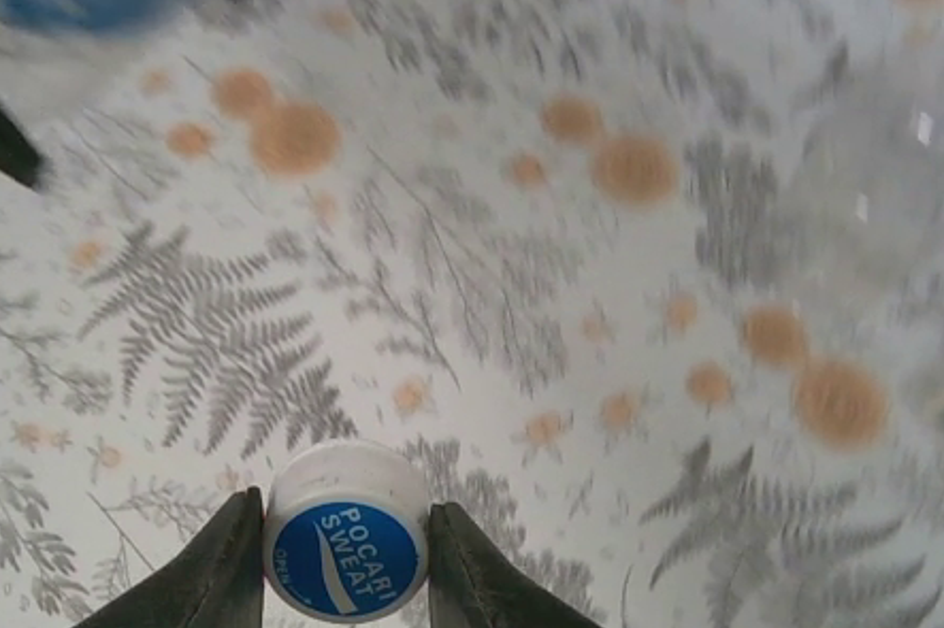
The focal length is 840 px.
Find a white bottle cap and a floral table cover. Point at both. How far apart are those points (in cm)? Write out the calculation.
White bottle cap: pixel (344, 539), depth ≈ 13.3 cm
Floral table cover: pixel (429, 201), depth ≈ 41.9 cm
Difference in the image plane ≈ 13.0 cm
Depth difference = 41.9 - 13.3 = 28.6 cm
Straight-line distance = √(difference in the image plane² + depth difference²) = √(13.0² + 28.6²) = 31.4 cm
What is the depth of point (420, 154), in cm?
42.8
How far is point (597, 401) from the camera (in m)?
0.381
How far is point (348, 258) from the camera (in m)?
0.413
